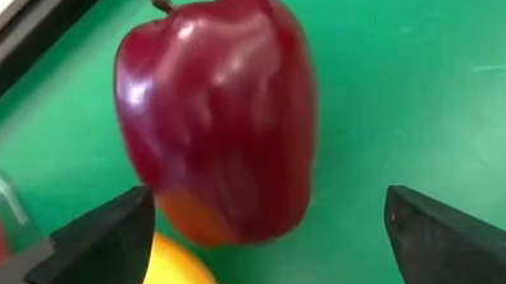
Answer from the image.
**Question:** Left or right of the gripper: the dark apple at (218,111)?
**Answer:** Left.

